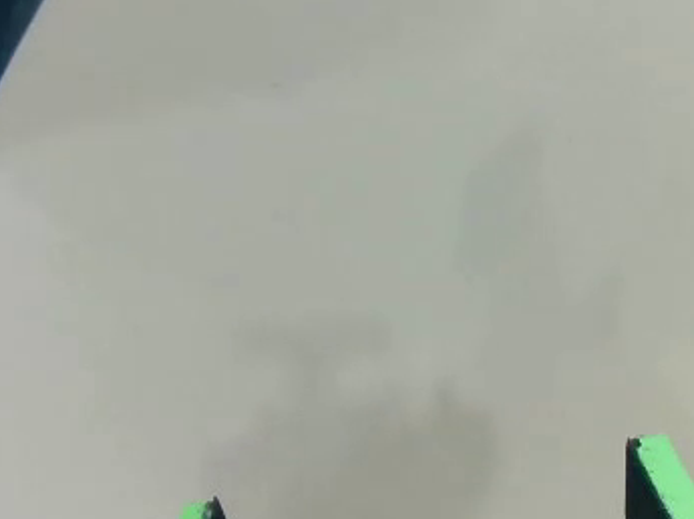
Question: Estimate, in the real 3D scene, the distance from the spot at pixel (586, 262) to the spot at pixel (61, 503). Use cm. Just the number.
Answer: 35.2

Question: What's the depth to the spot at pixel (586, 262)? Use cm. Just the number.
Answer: 42.2

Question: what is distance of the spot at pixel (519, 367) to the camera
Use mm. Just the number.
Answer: 413

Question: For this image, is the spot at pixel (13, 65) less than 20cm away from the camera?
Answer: No.

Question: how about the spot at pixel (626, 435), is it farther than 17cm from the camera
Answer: Yes.

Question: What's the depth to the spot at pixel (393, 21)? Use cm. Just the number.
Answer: 44.8

